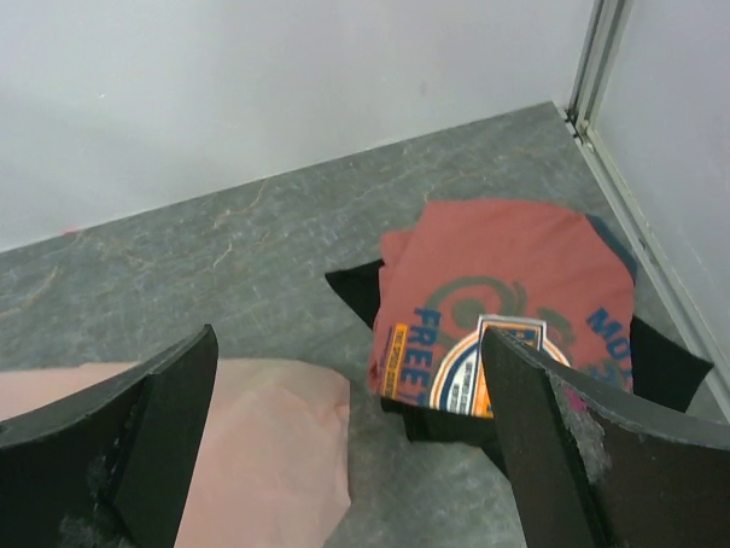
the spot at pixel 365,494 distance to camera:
46.9 centimetres
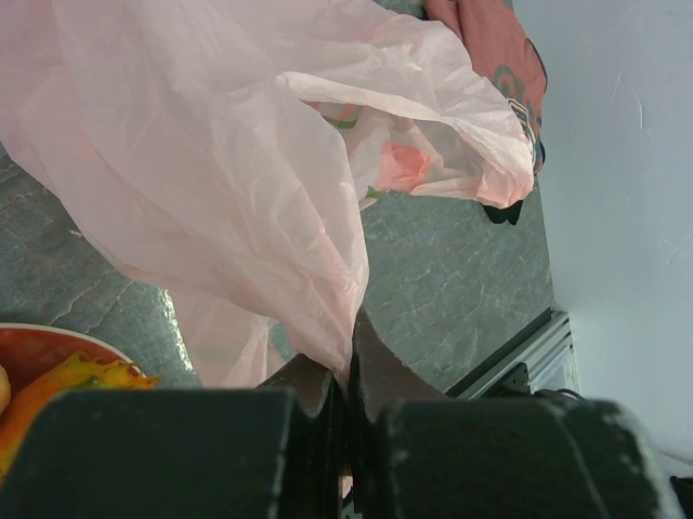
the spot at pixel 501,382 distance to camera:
69.4 centimetres
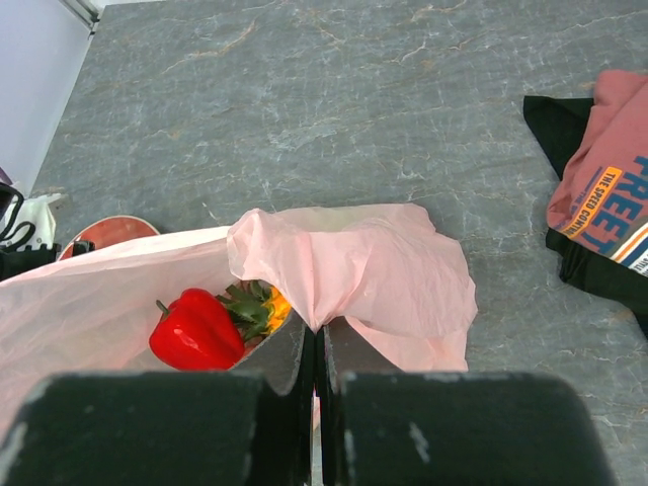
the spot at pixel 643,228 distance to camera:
34.4 centimetres
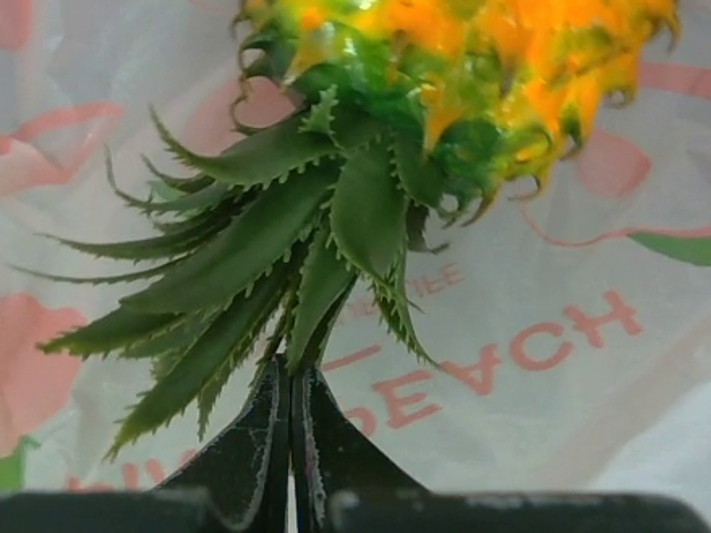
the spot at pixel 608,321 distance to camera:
24.7 centimetres
